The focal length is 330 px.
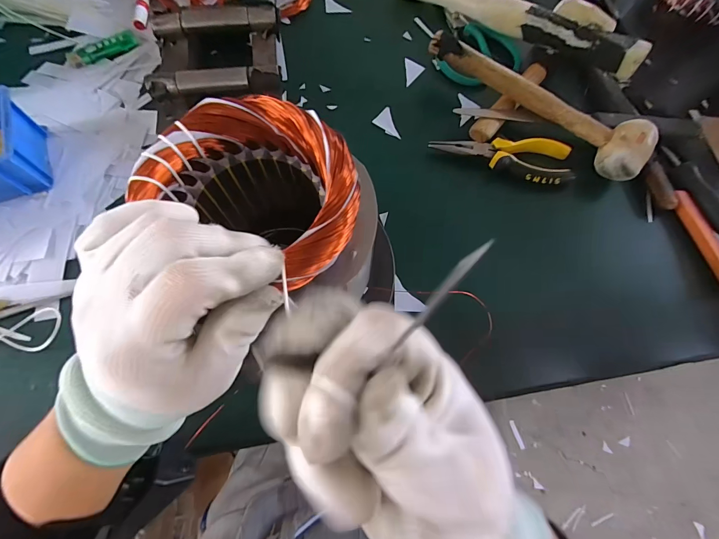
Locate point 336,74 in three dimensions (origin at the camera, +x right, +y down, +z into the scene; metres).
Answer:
(-0.029, -0.250, 0.422)

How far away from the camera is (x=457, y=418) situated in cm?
12.6

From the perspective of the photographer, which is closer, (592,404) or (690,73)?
(690,73)

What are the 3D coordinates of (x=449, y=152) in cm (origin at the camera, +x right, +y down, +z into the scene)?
(10.0, -13.0, 36.6)

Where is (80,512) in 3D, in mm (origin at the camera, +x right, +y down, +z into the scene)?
(-163, 142, 193)

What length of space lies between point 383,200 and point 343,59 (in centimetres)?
20.3

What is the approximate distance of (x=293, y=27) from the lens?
45.7 centimetres

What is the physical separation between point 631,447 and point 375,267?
1249 millimetres

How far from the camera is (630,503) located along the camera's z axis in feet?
3.162

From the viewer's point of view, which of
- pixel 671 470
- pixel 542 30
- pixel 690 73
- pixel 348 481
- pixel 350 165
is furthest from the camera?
pixel 671 470

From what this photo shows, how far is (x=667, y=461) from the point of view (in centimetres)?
105.7

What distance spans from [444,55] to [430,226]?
0.663 feet

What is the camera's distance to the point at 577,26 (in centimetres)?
38.7

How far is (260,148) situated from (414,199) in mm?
200

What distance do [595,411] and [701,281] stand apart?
940 millimetres

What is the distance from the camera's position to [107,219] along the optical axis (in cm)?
16.0

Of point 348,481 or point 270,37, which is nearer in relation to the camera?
point 348,481

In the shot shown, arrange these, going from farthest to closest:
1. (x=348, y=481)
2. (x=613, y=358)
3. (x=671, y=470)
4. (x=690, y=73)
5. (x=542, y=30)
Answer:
1. (x=671, y=470)
2. (x=690, y=73)
3. (x=542, y=30)
4. (x=613, y=358)
5. (x=348, y=481)

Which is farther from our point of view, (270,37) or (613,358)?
(270,37)

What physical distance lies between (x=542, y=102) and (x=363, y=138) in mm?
201

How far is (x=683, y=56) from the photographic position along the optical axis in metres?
0.533

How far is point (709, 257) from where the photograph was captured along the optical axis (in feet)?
1.095

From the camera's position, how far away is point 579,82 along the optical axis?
43.6cm
